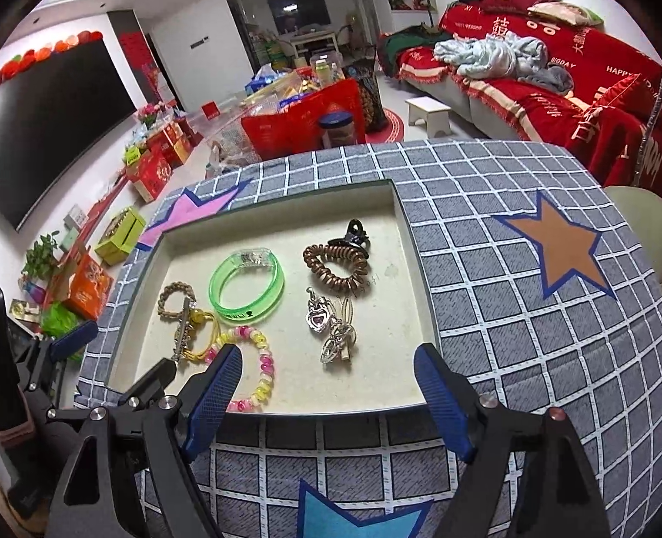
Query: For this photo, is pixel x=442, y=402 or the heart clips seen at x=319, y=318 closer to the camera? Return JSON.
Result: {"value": "pixel x=442, y=402"}
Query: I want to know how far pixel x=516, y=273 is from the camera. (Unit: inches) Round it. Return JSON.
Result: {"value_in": 8}
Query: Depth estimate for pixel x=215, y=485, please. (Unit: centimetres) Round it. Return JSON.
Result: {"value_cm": 14}
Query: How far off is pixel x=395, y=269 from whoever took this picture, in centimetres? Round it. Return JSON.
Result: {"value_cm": 23}
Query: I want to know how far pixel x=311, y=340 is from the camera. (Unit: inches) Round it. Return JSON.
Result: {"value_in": 8}
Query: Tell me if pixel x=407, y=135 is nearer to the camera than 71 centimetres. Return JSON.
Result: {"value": false}
